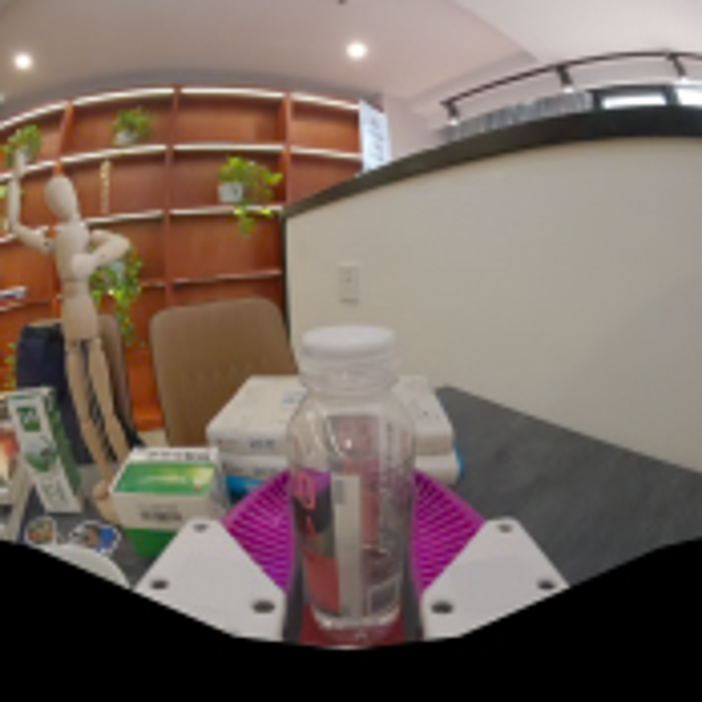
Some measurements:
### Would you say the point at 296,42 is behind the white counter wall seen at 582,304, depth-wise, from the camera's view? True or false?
True.

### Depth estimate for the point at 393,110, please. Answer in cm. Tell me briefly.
The z-distance from the camera to the point at 393,110 is 233.6 cm.

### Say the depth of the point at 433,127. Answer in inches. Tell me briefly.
The distance between the lens and the point at 433,127 is 98.2 in.

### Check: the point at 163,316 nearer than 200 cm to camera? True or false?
True.

